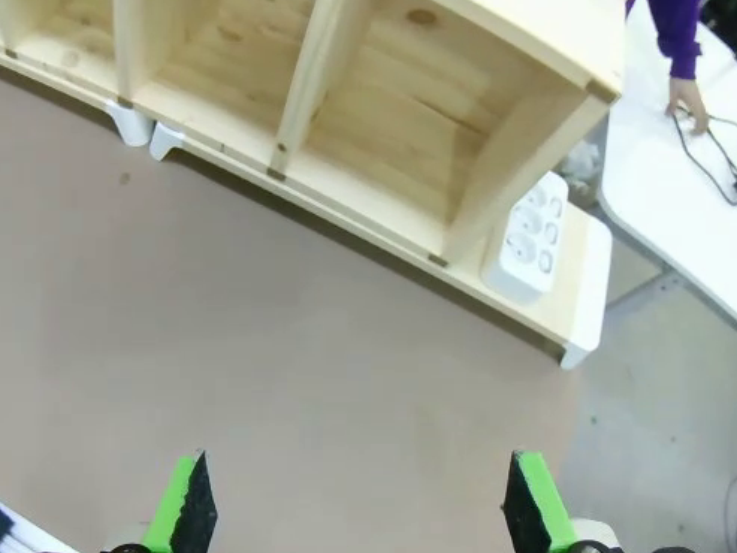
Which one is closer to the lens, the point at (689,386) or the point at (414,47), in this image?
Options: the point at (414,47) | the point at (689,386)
the point at (414,47)
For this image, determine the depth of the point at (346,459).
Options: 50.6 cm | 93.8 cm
50.6 cm
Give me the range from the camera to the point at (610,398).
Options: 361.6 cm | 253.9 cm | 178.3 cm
178.3 cm
